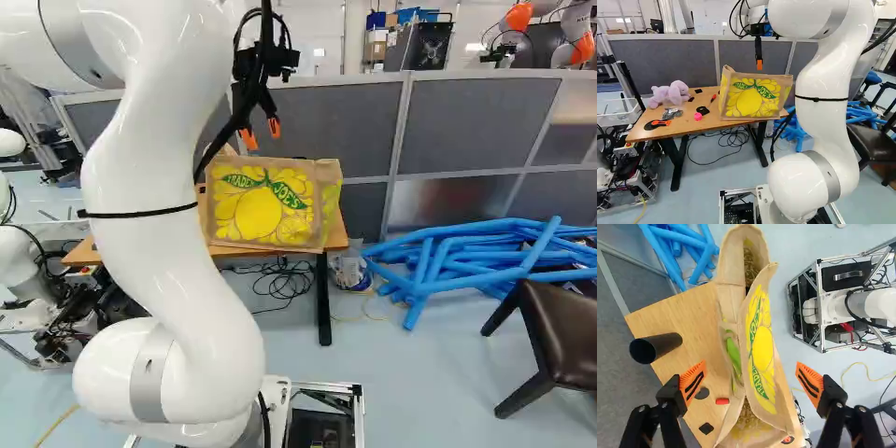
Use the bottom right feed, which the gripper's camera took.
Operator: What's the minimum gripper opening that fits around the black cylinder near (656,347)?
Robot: 8.0cm
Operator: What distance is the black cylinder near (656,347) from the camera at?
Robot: 35.3cm
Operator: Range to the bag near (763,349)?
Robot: 41.5cm
